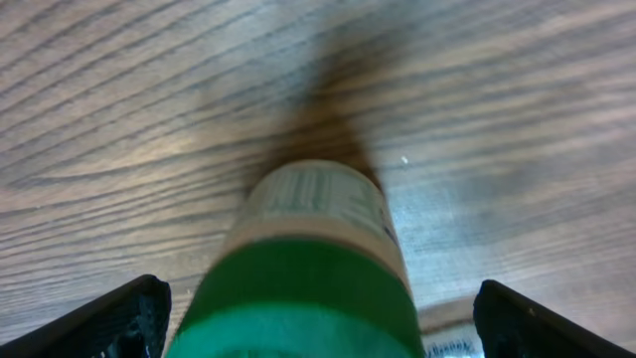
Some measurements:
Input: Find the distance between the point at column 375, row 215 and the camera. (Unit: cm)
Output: I'd say 10.9 cm.
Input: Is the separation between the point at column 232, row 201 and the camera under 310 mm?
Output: Yes
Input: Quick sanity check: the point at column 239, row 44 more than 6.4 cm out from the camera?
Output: Yes
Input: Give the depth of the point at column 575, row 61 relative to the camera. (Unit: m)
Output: Close to 0.117 m.
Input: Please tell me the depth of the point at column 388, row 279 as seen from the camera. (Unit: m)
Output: The point at column 388, row 279 sits about 0.082 m away.
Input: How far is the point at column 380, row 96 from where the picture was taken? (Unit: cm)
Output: The point at column 380, row 96 sits about 12.8 cm away.
